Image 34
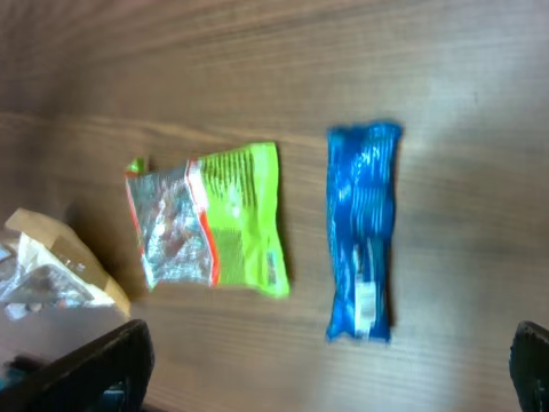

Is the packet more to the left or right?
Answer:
right
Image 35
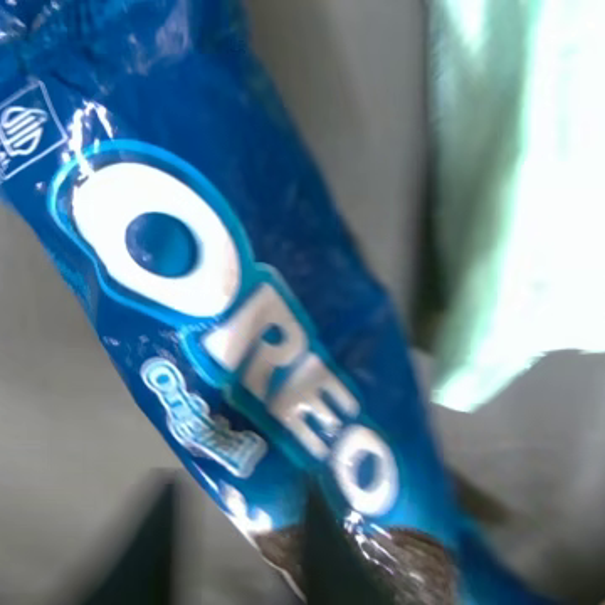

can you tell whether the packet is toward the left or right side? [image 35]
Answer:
left
